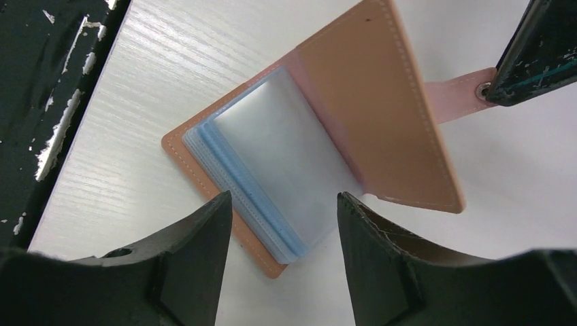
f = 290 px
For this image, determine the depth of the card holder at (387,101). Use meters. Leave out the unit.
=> 0.133
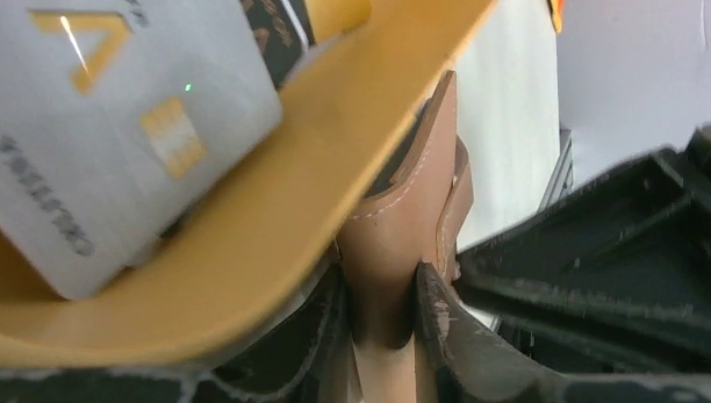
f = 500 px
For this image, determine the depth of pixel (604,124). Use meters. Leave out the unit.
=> 0.587
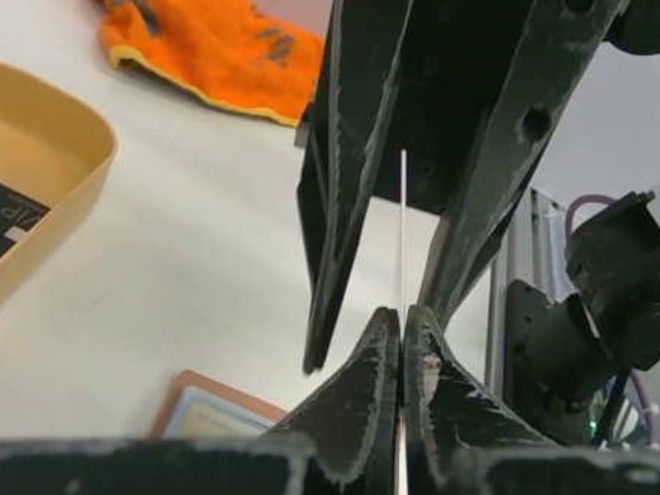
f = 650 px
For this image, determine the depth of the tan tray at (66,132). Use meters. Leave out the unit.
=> 0.393
